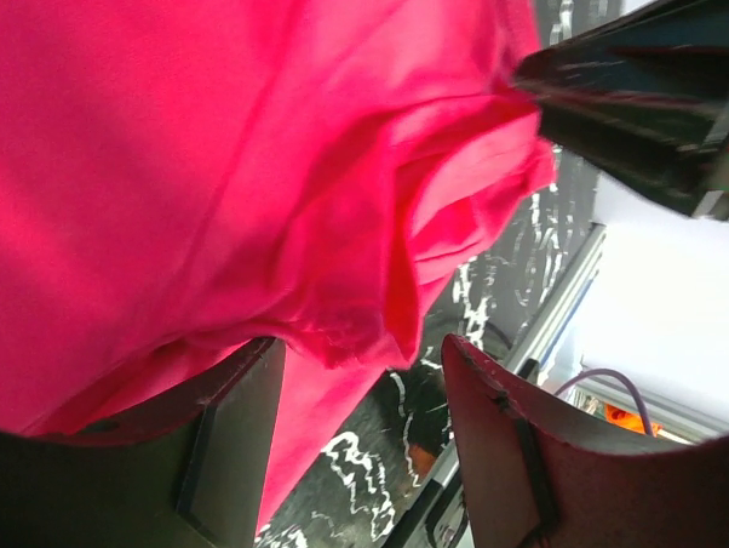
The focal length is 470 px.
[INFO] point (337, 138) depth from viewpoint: 158 mm
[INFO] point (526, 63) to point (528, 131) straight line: 27 mm
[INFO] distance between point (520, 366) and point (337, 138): 368 mm
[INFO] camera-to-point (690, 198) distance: 182 mm
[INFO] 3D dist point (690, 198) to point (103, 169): 202 mm
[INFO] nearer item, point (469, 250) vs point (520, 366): point (469, 250)
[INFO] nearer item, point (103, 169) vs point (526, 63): point (103, 169)
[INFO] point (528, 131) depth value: 202 mm
